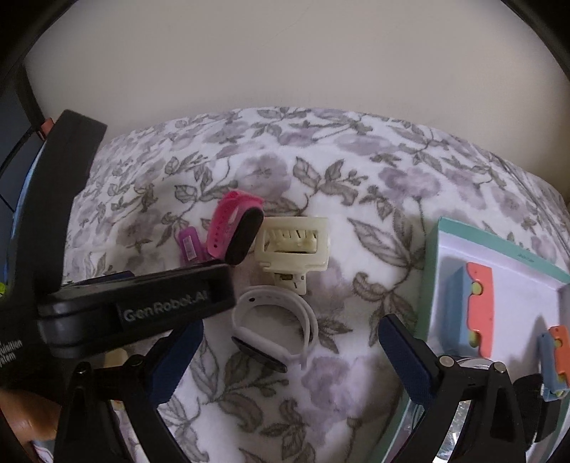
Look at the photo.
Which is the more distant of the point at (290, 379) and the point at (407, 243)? the point at (407, 243)
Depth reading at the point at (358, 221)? 179 mm
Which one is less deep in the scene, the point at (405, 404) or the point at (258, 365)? the point at (405, 404)
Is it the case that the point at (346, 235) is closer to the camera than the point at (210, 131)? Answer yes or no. yes
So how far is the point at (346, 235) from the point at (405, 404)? 131 mm
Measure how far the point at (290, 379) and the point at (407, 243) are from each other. 137 mm
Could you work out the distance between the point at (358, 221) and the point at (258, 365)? 138 mm
